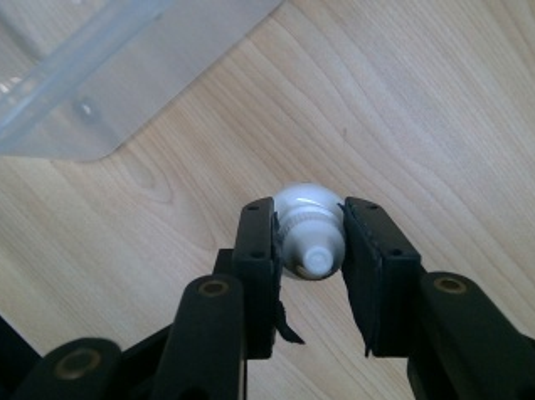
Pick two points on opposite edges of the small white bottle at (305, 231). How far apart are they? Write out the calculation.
Physical size ≈ 1.7 cm
Edges: (280, 231), (344, 231)
Size in pixels = 344 - 280 = 64 px
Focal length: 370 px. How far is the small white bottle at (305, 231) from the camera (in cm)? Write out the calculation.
Distance = focal length · physical size / size in pixels = 370 · 1.7 / 64 = 9.8 cm
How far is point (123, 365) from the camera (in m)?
0.059
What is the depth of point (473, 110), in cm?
21.8
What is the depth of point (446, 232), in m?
0.221
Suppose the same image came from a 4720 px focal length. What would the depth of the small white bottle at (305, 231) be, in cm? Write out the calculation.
Distance = focal length · physical size / size in pixels = 4720 · 1.7 / 64 = 125.4 cm
